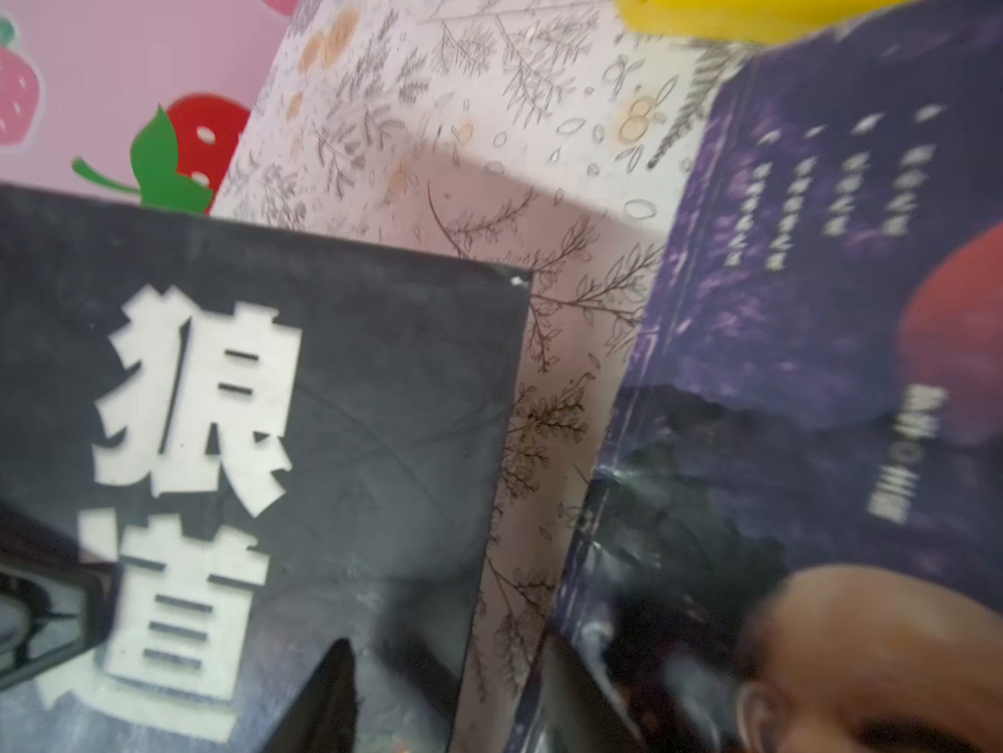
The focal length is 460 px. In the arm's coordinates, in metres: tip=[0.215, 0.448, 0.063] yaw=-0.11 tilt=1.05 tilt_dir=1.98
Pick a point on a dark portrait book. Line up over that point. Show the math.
Dark portrait book: at (869, 372)
Where the gripper would land: (456, 665)
Error right in the picture ≈ 0.078 m
Error up in the picture ≈ 0.046 m
Picture right, in the arm's axes = (cos(yaw), sin(yaw)) = (cos(-0.11), sin(-0.11)) = (0.994, -0.110)
Picture up, in the arm's axes = (-sin(yaw), cos(yaw)) = (0.110, 0.994)
Move = error right × picture right + error up × picture up = 0.078 × (0.994, -0.110) + 0.046 × (0.110, 0.994) = (0.083, 0.037) m
Target = tip + move = (0.215, 0.448) + (0.083, 0.037) = (0.298, 0.485) m
Distance to move = √(0.083² + 0.037²) = 0.091 m
Lined up before the move (within 0.02 m)? 0.091 ≥ 0.02, so no
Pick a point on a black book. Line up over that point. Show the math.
Black book: at (225, 428)
Where the gripper would land: (456, 665)
Error right in the picture ≈ -0.034 m
Error up in the picture ≈ 0.047 m
Picture right, in the arm's axes = (cos(yaw), sin(yaw)) = (cos(-0.11), sin(-0.11)) = (0.994, -0.110)
Picture up, in the arm's axes = (-sin(yaw), cos(yaw)) = (0.110, 0.994)
Move = error right × picture right + error up × picture up = -0.034 × (0.994, -0.110) + 0.047 × (0.110, 0.994) = (-0.029, 0.050) m
Target = tip + move = (0.215, 0.448) + (-0.029, 0.050) = (0.186, 0.498) m
Distance to move = √((-0.029)² + 0.050²) = 0.058 m
Lined up before the move (within 0.02 m)? 0.058 ≥ 0.02, so no
